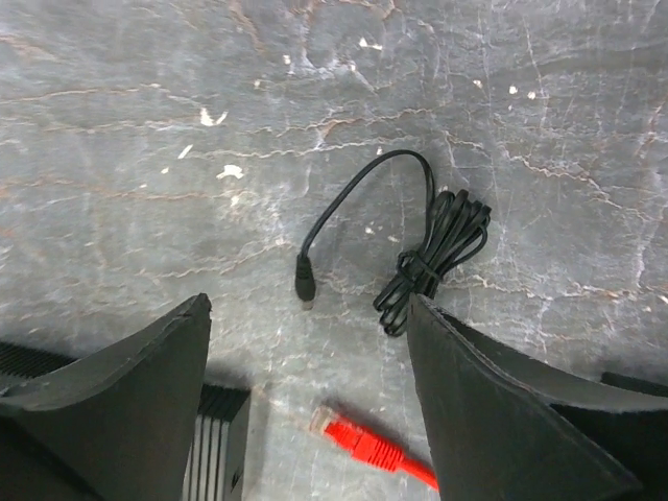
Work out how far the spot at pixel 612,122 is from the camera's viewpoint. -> 6.9 in
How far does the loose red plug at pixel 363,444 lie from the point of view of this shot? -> 7.8 in
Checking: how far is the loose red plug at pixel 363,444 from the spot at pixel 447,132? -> 5.4 in
